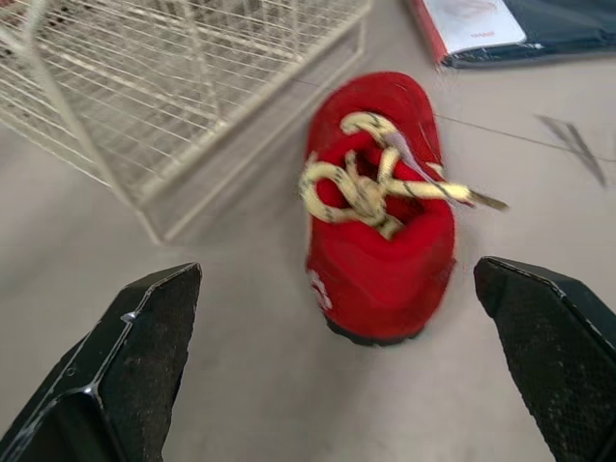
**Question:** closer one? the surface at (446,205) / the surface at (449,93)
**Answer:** surface at (446,205)

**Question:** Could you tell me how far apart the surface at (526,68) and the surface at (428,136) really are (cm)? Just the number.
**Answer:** 12.8

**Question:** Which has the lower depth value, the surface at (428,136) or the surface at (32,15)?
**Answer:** surface at (32,15)

